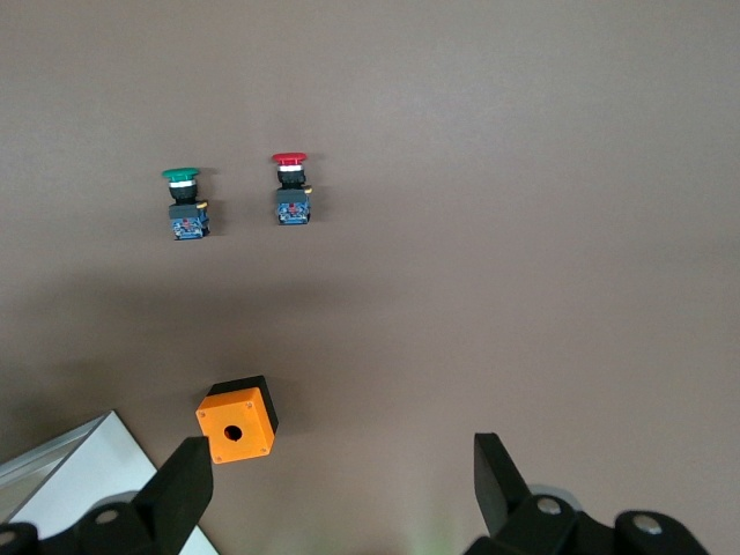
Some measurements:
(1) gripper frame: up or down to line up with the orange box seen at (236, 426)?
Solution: Shift down.
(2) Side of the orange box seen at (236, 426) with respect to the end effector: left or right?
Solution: Pretty sure it's left.
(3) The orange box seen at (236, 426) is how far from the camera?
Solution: 53.8 centimeters.
